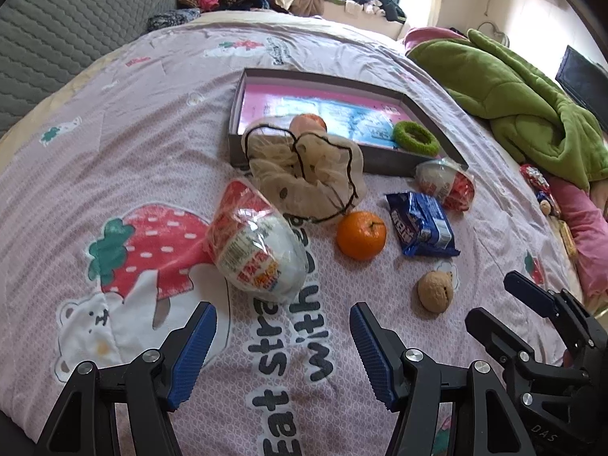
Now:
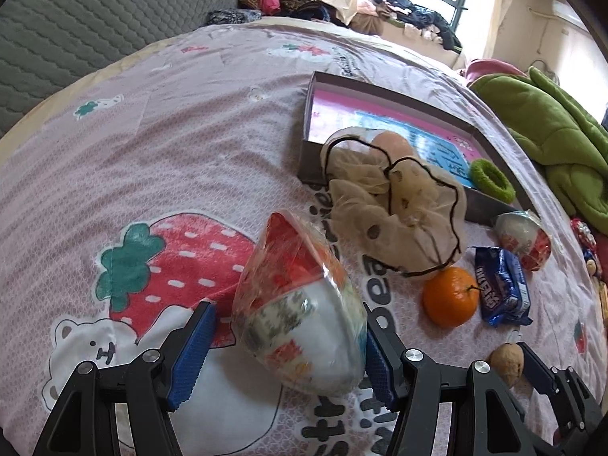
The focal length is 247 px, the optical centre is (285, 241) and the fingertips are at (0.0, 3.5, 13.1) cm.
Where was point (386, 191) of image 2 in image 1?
[296, 161]
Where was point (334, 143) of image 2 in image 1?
[249, 132]
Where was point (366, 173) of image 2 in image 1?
[278, 150]
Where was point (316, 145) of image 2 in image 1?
[238, 136]
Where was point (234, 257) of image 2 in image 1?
[185, 229]
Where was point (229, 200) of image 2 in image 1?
[178, 189]
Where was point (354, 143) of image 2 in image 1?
[265, 129]
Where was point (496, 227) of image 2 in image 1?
[416, 177]
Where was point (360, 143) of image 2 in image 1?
[270, 128]
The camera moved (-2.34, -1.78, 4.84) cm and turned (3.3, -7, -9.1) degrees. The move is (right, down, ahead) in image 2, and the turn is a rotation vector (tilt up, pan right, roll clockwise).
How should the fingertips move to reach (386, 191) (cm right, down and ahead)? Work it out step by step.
Same point in image 1: (296, 161)
Lens distortion: too large to triangulate
Estimated depth: about 14.9 cm
Right of the camera: about 6.6 cm
Down from the camera: about -3.3 cm
From the fingertips = (right, down, depth) - fingertips = (6.6, -3.3, 14.9) - (0.0, 3.5, 13.1) = (6.6, -6.8, 1.8) cm
Between the fingers? no
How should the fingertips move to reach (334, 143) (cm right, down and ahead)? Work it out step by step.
Same point in image 1: (249, 132)
Lens distortion: too large to triangulate
Estimated depth: about 14.6 cm
Right of the camera: about 3.1 cm
Down from the camera: about -6.2 cm
From the fingertips = (right, down, depth) - fingertips = (3.1, -6.2, 14.6) - (0.0, 3.5, 13.1) = (3.1, -9.7, 1.5) cm
Between the fingers? no
